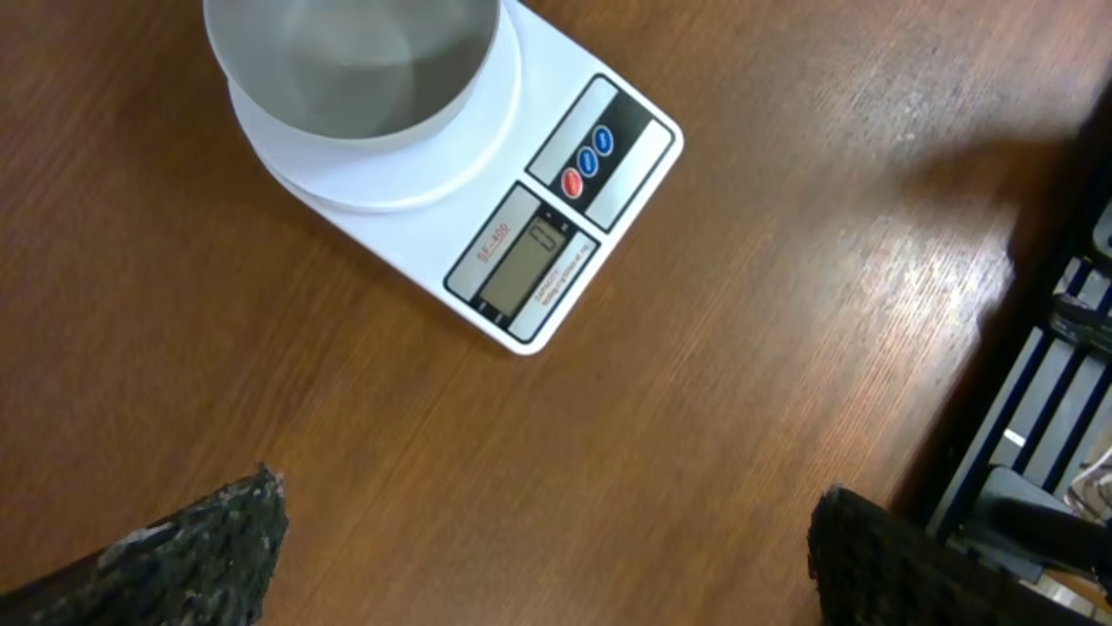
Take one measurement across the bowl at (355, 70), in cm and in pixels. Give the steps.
True span ≈ 10.7 cm
Opposite edges: (223, 69), (476, 69)
Span in pixels = 476 - 223 = 253 px
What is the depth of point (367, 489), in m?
0.303
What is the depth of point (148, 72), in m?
0.308
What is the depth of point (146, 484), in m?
0.296
